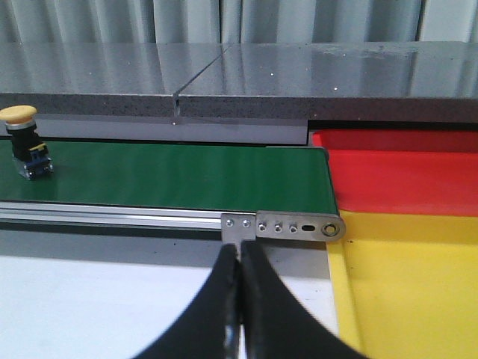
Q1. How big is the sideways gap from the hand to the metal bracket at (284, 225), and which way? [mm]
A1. right: 40 mm

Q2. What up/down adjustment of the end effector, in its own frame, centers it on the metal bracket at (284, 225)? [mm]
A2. down: 96 mm

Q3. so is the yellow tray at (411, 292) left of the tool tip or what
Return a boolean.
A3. false

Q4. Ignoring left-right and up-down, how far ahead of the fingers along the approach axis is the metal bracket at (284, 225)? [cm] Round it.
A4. 20 cm

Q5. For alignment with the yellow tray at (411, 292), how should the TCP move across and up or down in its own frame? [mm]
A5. right: 154 mm / down: 151 mm

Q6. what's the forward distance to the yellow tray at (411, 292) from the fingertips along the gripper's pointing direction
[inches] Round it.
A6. 7 in

